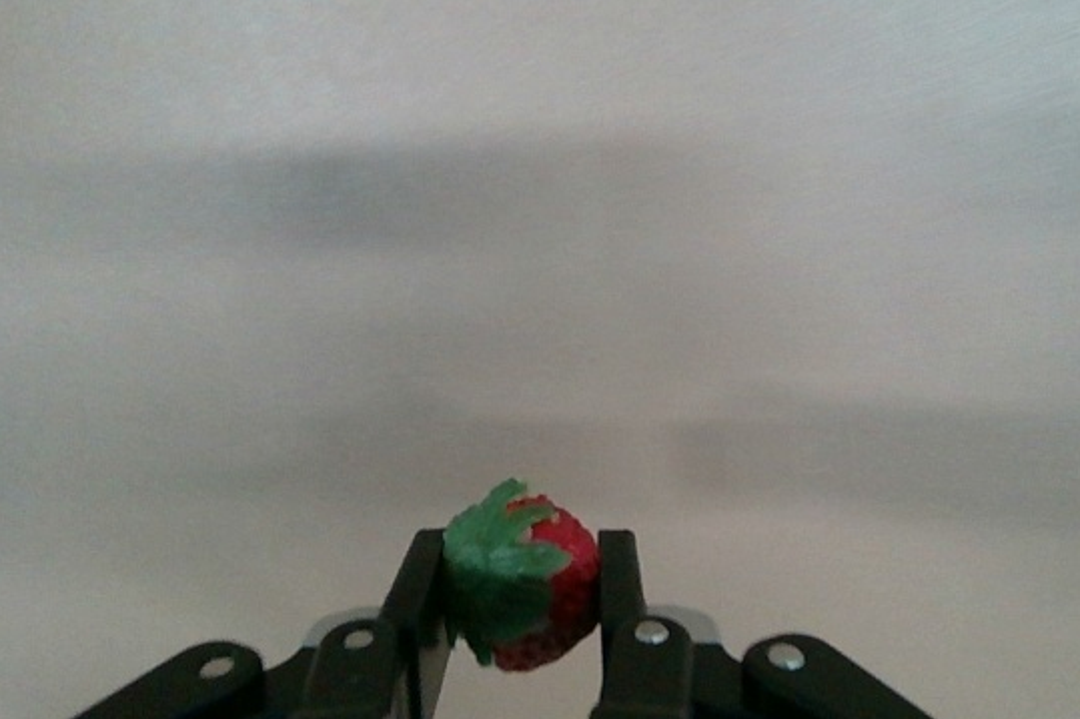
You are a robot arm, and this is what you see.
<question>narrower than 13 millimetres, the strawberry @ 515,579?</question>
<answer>No.</answer>
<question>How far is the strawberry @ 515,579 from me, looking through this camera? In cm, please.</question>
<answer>About 12.8 centimetres from the camera.</answer>
